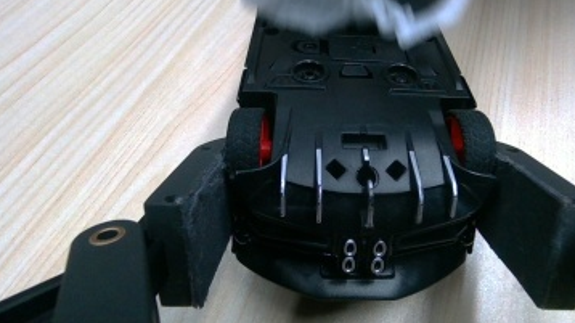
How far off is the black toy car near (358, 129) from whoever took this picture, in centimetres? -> 7.8 centimetres
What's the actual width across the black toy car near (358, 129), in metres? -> 0.059 metres
